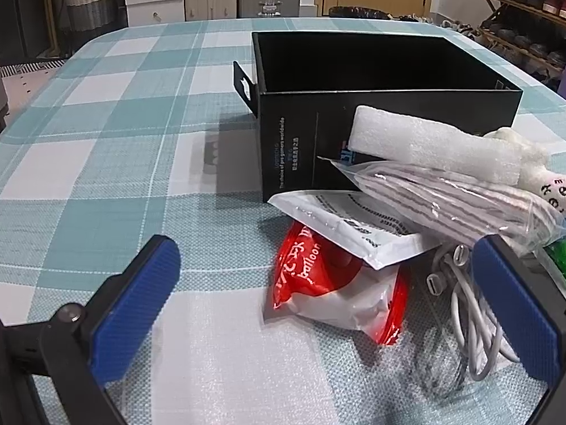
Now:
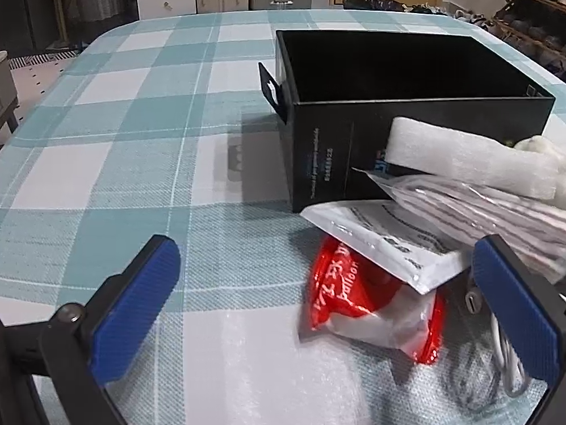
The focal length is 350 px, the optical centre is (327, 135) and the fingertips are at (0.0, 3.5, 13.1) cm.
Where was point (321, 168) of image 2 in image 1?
[288, 157]
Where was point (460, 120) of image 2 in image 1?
[424, 111]
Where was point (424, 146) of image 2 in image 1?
[384, 133]
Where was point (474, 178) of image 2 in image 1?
[433, 162]
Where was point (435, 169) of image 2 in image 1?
[395, 155]
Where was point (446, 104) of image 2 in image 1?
[409, 95]
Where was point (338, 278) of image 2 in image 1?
[299, 257]
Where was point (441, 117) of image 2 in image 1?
[405, 108]
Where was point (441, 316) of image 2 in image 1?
[404, 299]
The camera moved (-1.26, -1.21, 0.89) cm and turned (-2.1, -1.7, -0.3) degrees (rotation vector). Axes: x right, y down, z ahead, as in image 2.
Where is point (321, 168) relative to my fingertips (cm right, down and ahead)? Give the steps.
In image 1: (288, 157)
Lens distortion: small
Corrected for the turn = (288, 157) rotated by (2.1, 1.7, 0.3) degrees = (298, 144)
Parallax in y = 144 − 168 = -24 px
Pixels from centre = 144 − 135 = 9 px
Depth = (focal length × move down − pixels from centre × move ahead) / parallax = (350 × (-1.21) − 9 × 0.89) / (-24) = (-423.5 − 8.01) / (-24) = -431.51 / (-24) = 18.0 cm
Right of the camera = (x − centre x) × depth / focal length = (321 − 327) × 18.0 / 350 = -0.3 cm
Down from the camera = (y − centre y) × depth / focal length = (168 − 135) × 18.0 / 350 = 1.7 cm
Offset = (right, down, depth) − fingertips = (-0.3, 1.7, 18.0) − (0.0, 3.5, 13.1) = (-0.3, -1.8, 4.9) cm
Between the fingers? no
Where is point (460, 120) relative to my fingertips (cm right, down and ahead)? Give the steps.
In image 1: (424, 111)
Lens distortion: too large to triangulate
Depth by eye ≈ 18.7 cm
Right of the camera ≈ 7.5 cm
Down from the camera ≈ -0.9 cm
Offset = (right, down, depth) − fingertips = (7.5, -0.9, 18.7) − (0.0, 3.5, 13.1) = (7.5, -4.4, 5.6) cm
Between the fingers? no
